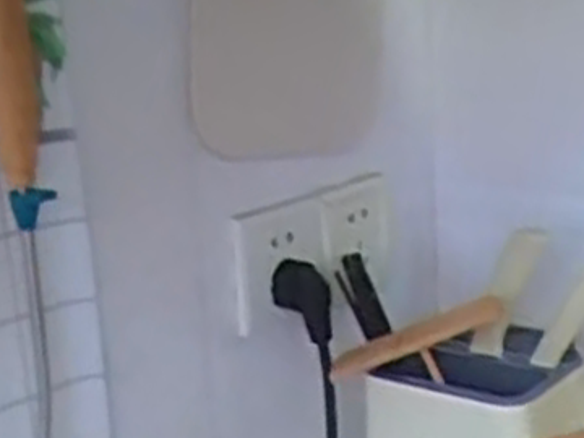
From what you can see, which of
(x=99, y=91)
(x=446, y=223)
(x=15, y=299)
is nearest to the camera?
(x=15, y=299)

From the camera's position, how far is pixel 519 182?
0.914 m

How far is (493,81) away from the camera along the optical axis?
0.887 m

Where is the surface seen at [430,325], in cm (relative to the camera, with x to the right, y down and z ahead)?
(9.4, 7.2, 81.1)

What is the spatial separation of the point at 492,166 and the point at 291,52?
0.633 ft

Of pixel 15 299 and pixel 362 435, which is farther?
pixel 362 435

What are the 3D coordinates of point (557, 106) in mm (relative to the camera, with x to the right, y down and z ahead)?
(193, -82, 863)

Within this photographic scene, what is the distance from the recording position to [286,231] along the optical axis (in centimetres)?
84.7

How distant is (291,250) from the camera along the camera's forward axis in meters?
0.850

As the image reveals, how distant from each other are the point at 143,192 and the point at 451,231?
0.332 meters

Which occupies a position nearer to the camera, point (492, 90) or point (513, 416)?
point (513, 416)

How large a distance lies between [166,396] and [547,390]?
26.6 centimetres

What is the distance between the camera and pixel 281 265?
0.842 meters

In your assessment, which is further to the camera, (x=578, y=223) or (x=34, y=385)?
(x=578, y=223)

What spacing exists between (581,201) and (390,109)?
164 mm

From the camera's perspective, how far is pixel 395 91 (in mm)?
931

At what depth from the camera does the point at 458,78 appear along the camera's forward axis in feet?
2.965

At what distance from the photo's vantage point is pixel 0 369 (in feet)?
2.224

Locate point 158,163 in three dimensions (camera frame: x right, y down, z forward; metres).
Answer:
(-0.086, -0.036, 0.788)

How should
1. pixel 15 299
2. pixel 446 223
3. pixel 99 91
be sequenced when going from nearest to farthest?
pixel 15 299, pixel 99 91, pixel 446 223

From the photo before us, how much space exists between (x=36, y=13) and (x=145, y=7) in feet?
0.313

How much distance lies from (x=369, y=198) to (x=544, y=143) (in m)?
0.140

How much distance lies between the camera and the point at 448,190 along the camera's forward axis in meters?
0.982
